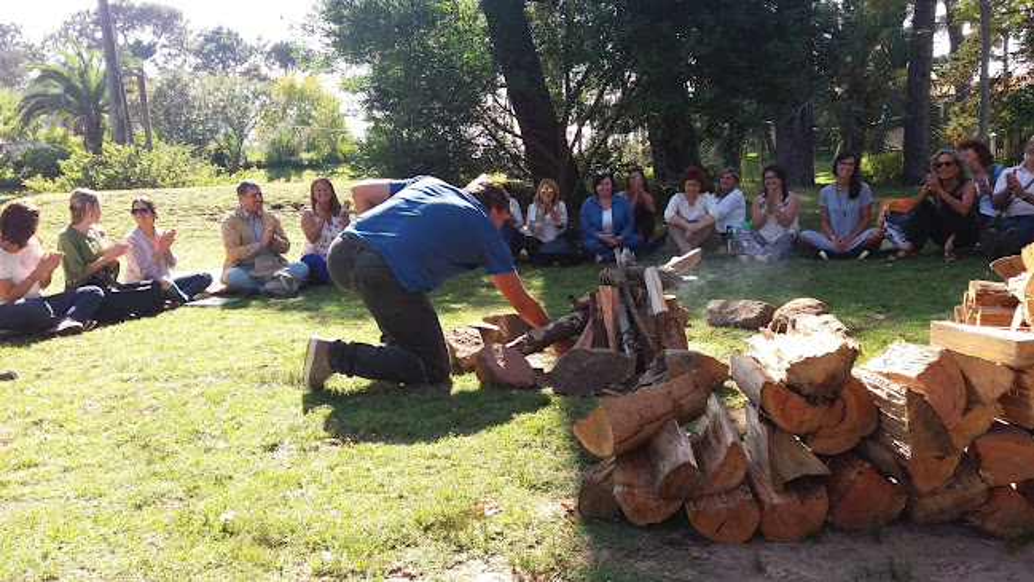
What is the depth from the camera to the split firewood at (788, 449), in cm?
284.0
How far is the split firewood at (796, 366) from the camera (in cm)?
269.3
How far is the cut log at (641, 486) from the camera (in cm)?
289.6
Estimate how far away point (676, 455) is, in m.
2.814
